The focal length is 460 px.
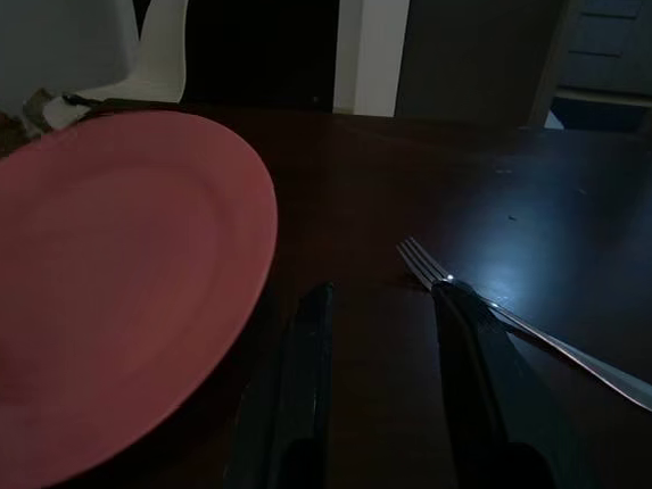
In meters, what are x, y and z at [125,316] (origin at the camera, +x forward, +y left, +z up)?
(0.221, 0.095, -0.034)

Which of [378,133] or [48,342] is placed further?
[378,133]

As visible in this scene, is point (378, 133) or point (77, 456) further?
point (378, 133)

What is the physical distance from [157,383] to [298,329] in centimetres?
12.0

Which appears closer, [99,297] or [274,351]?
[274,351]

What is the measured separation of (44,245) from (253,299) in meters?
0.141

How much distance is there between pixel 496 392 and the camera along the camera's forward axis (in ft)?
0.230

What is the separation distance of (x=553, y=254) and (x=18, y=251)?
1.057ft

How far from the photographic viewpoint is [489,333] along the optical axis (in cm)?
8.2

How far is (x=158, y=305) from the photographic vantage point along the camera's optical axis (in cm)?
22.2

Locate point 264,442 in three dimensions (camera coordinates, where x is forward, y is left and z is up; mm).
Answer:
(66, 9, -28)

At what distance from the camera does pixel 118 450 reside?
0.511 feet

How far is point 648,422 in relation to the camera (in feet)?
0.664

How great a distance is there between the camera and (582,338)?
24.2 centimetres

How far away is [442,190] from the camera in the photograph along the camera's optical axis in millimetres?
372

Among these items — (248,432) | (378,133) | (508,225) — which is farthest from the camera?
(378,133)

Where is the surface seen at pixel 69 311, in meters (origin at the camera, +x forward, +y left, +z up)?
(0.225, 0.123, -0.032)

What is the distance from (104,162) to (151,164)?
0.033m

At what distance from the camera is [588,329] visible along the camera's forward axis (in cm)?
24.9

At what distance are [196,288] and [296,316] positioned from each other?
0.143 metres

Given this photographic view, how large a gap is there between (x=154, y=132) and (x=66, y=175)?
0.192 ft

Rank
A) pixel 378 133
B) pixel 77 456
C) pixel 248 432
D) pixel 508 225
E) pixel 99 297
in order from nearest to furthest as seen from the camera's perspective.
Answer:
1. pixel 248 432
2. pixel 77 456
3. pixel 99 297
4. pixel 508 225
5. pixel 378 133

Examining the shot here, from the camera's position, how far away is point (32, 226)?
10.28 inches
